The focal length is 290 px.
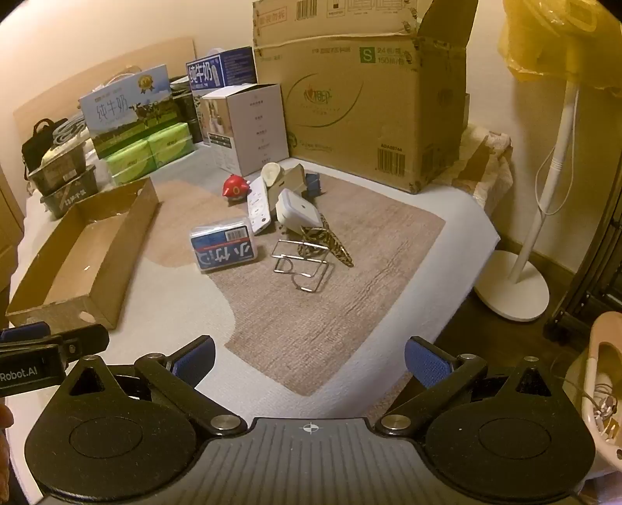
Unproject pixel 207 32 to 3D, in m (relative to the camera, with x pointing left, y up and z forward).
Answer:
(0.664, 1.550, 1.350)

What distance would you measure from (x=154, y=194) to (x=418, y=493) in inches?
24.48

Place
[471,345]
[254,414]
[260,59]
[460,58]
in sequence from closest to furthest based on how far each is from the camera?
[254,414], [460,58], [260,59], [471,345]

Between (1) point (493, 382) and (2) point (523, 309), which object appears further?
(2) point (523, 309)

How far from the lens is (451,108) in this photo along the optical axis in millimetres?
453

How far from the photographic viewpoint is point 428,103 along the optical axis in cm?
38.4

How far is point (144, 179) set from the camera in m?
0.50

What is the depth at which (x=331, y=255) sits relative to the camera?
377 millimetres

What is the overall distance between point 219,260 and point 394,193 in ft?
1.02

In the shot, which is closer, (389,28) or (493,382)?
(493,382)

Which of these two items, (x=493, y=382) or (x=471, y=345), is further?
(x=471, y=345)

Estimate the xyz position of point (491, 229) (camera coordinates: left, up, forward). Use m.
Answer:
(-0.333, 0.072, 0.453)

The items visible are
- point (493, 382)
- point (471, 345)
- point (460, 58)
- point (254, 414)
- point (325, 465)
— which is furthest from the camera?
point (471, 345)

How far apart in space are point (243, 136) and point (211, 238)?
0.963 ft

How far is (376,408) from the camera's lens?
10.56 inches

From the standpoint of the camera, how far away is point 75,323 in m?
0.29

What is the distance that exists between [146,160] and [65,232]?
326 millimetres

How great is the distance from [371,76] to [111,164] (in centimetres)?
65.9

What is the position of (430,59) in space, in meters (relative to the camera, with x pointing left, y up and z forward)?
(-0.190, 0.328, 0.339)

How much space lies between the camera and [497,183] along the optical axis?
1.673 feet

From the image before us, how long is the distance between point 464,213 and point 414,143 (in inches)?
5.52

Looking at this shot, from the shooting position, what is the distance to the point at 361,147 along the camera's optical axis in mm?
487

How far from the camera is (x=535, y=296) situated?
2.593 feet
